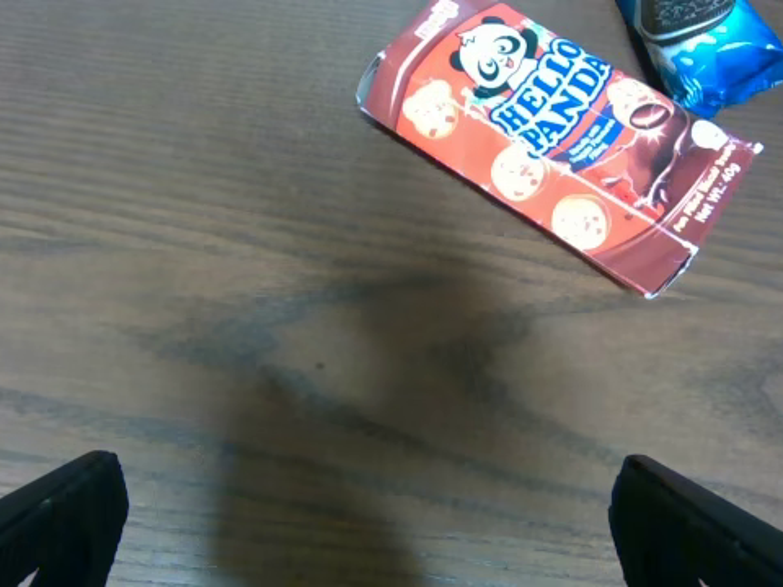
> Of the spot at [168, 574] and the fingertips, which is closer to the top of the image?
The fingertips are closer to the top edge than the spot at [168, 574].
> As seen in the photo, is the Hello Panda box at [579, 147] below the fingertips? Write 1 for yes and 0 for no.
0.
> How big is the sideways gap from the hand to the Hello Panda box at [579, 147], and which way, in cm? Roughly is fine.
About 8 centimetres to the right, I think.
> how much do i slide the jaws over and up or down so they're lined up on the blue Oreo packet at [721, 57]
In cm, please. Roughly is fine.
Roughly 15 centimetres to the right and 6 centimetres up.
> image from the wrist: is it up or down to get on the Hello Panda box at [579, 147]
Up.
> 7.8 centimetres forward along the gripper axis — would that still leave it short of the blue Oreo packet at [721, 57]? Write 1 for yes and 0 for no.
1
